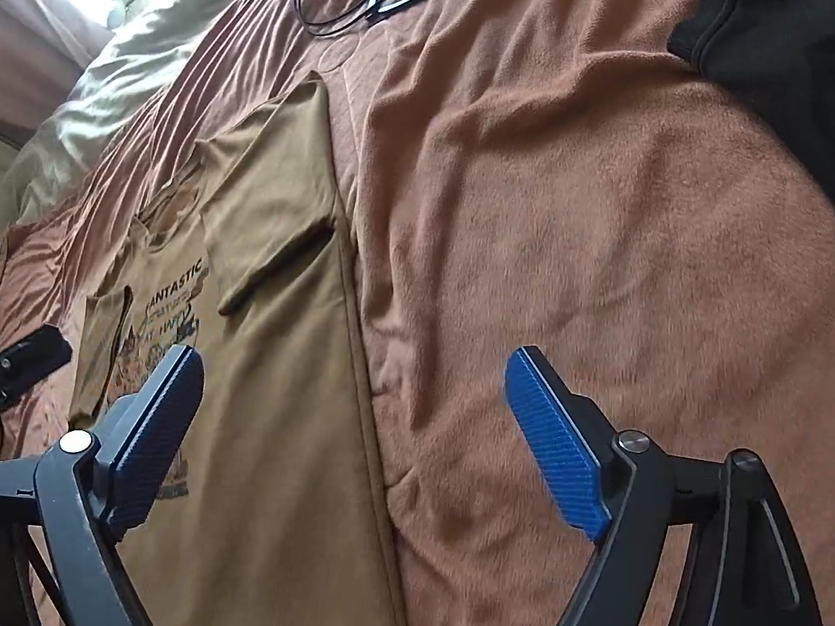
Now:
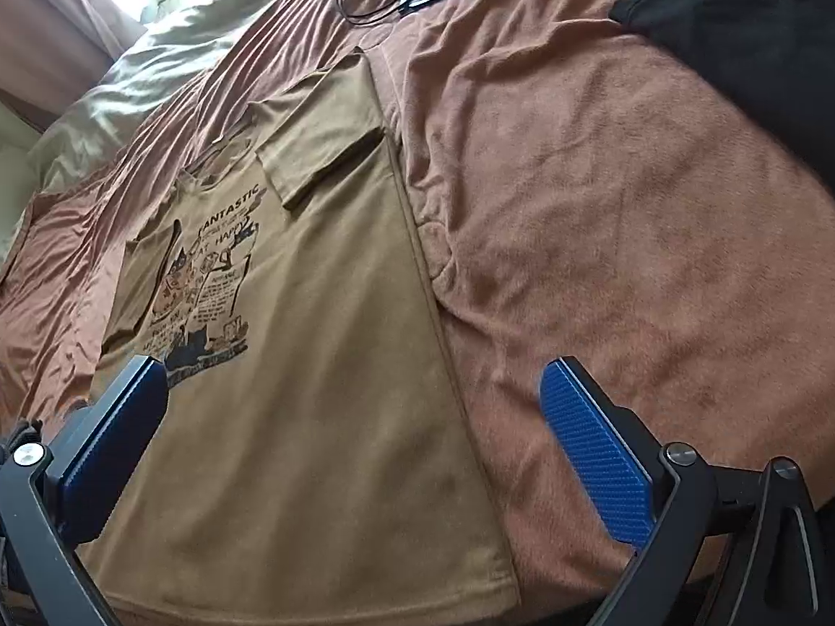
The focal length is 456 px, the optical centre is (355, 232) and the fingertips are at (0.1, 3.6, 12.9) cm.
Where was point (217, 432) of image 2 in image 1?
[170, 571]
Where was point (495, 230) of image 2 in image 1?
[479, 439]
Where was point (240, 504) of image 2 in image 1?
out of view
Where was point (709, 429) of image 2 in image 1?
out of view
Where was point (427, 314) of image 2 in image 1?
[375, 531]
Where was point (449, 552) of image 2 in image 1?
out of view
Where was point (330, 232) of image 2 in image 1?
[267, 372]
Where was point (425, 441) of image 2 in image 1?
out of view
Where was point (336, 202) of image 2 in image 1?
[274, 326]
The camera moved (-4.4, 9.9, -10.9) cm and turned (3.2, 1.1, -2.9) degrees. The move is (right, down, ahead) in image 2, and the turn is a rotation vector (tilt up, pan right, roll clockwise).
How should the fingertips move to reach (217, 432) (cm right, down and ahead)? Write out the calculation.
In image 1: (170, 571)
Lens distortion: too large to triangulate
Depth by eye ~ 32.1 cm
Right of the camera ~ -10.9 cm
Down from the camera ~ 15.7 cm
Offset = (right, down, depth) - fingertips = (-10.9, 15.7, 32.1) - (0.1, 3.6, 12.9) = (-11.0, 12.1, 19.2) cm
Between the fingers? no
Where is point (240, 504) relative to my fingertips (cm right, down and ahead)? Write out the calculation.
In image 1: out of view, so can't triangulate
Depth by eye ~ 26.9 cm
Right of the camera ~ -8.1 cm
Down from the camera ~ 19.0 cm
Offset = (right, down, depth) - fingertips = (-8.1, 19.0, 26.9) - (0.1, 3.6, 12.9) = (-8.2, 15.4, 14.0) cm
Between the fingers? no
